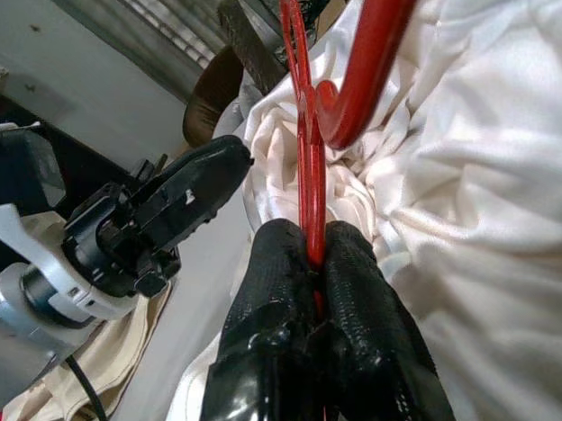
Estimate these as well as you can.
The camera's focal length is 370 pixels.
If I'm looking through this camera, how far away is pixel (113,408) (mm)? A rough figure will do. Format: JSON
Answer: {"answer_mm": 469}
how far is pixel (68,316) from pixel (29,192) in real life
Give it in mm. A rough figure will do. Format: JSON
Answer: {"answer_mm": 70}
Please tell me the depth of pixel (87,291) as seen from the camera. Give it in mm. A rough figure will do. Format: JSON
Answer: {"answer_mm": 189}
I'd like the distance from the camera to pixel (266,164). Give it in mm. A rough figure will do. Format: JSON
Answer: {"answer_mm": 222}
